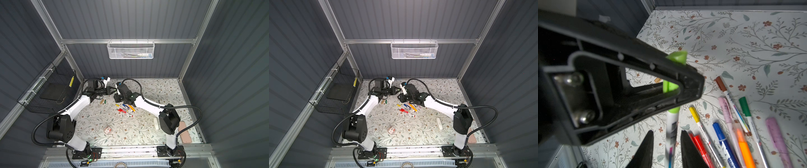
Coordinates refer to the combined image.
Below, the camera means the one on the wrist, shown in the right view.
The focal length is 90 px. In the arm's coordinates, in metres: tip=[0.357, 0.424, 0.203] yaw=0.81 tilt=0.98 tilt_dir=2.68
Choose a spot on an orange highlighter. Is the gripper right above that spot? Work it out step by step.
Orange highlighter: pixel (743, 144)
Spot straight below the gripper: (694, 132)
Error right in the picture ≈ 0.099 m
Error up in the picture ≈ -0.021 m
Picture right, in the arm's axes = (cos(yaw), sin(yaw)) = (cos(0.81), sin(0.81)) = (0.689, 0.724)
Picture up, in the arm's axes = (-sin(yaw), cos(yaw)) = (-0.724, 0.689)
Move = error right * picture right + error up * picture up = 0.099 * (0.689, 0.724) + (-0.021) * (-0.724, 0.689) = (0.083, 0.057) m
New position = tip + move = (0.357, 0.424) + (0.083, 0.057) = (0.440, 0.481) m
Length of the move = sqrt(0.083^2 + 0.057^2) = 0.101 m
Lined up (within 0.02 m)? 0.101 >= 0.02, so no
